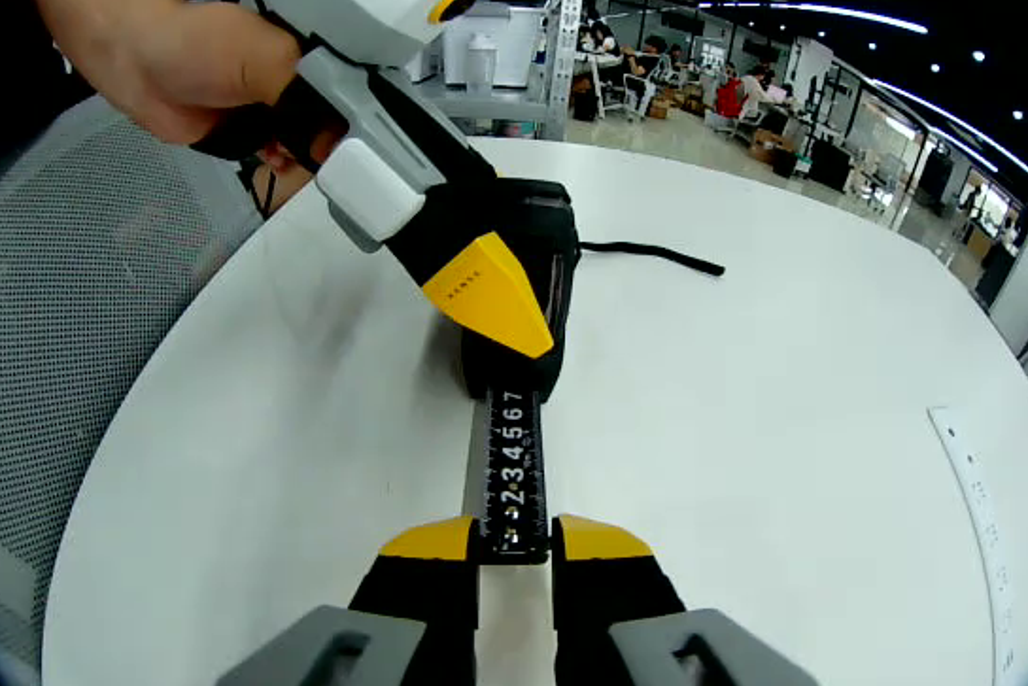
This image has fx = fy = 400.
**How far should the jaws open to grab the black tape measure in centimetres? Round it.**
2 cm

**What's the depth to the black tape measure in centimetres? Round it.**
11 cm

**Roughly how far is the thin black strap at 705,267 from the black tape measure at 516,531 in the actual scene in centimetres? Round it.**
24 cm

